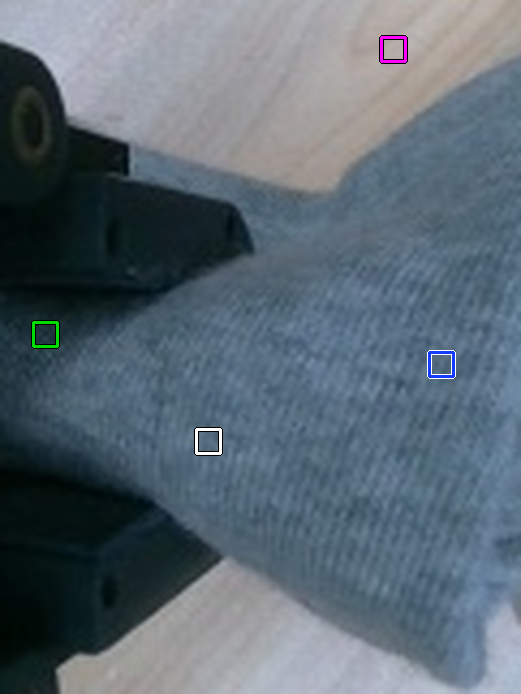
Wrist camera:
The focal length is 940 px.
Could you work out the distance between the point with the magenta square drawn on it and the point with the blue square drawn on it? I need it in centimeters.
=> 13.2
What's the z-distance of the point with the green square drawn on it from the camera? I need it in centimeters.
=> 8.6
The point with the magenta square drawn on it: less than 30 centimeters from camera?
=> Yes
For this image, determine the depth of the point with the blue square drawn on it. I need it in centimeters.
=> 7.1
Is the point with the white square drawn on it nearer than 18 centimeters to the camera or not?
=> Yes
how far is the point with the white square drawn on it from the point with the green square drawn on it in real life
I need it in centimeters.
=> 1.9
